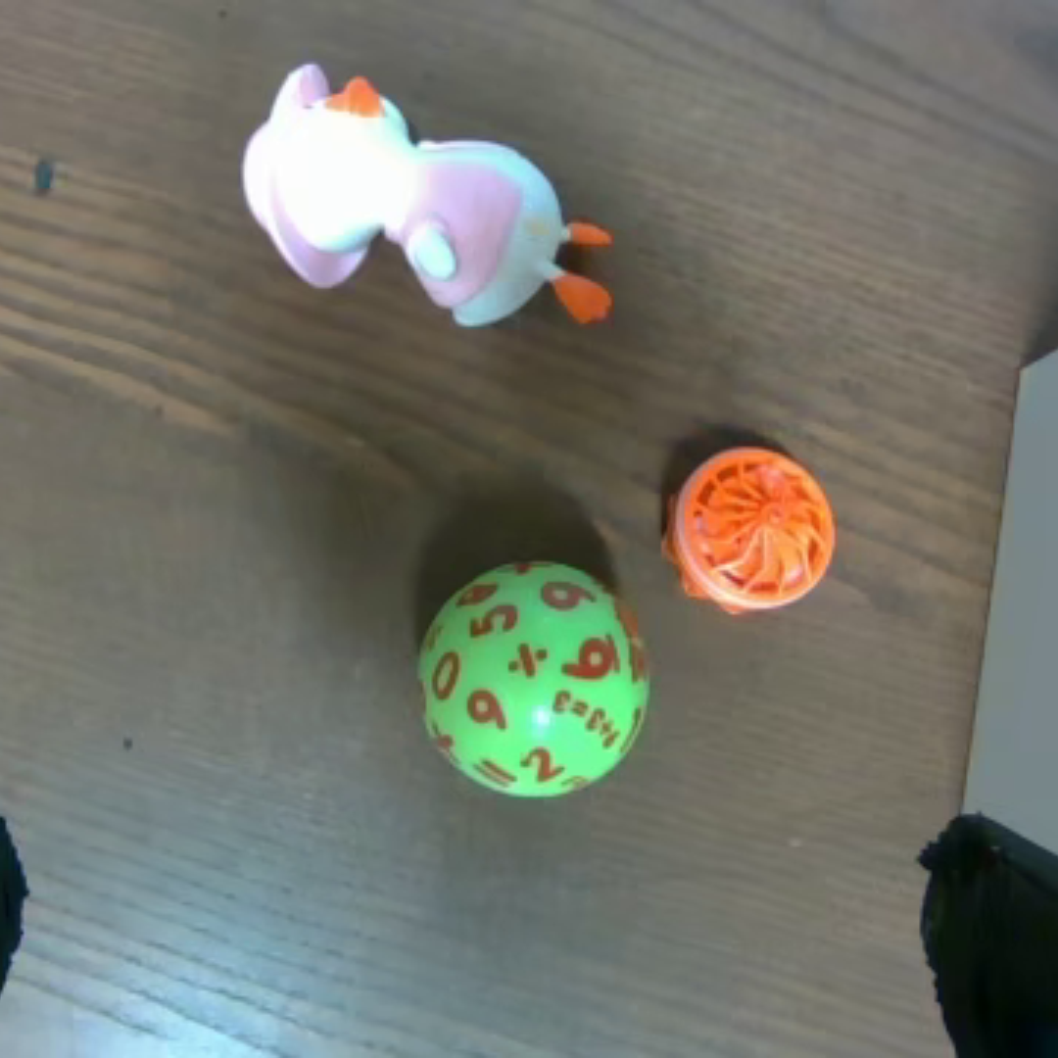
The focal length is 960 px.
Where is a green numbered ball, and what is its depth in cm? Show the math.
Location: (530, 671)
Edge pixels: (534, 562), (534, 794)
Span in the image = 794 - 562 = 232 px
Physical span ≈ 6.2 cm
Depth = focal length * physical span / span in the image = 960 * 6.2 / 232 = 25.7 cm
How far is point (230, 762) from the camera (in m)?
0.295
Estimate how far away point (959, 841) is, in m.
0.088
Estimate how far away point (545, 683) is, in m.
0.245
